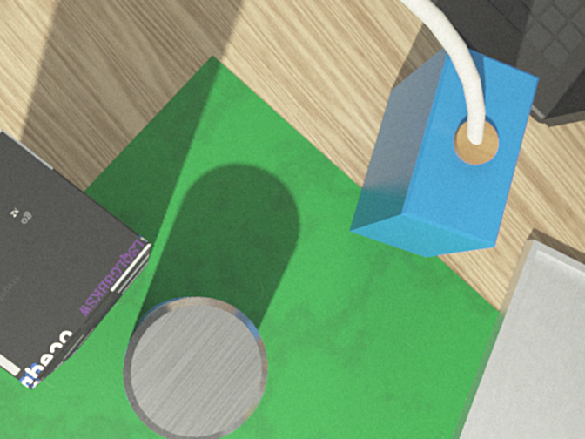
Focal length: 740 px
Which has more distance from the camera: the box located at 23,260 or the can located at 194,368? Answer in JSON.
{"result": "can"}
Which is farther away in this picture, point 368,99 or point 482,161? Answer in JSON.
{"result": "point 368,99"}
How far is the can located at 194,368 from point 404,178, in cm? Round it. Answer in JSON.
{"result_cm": 16}
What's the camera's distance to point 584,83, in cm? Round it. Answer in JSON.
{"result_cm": 53}
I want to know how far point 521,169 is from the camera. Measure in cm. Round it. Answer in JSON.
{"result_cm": 55}
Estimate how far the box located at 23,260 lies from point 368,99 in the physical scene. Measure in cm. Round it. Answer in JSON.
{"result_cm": 31}
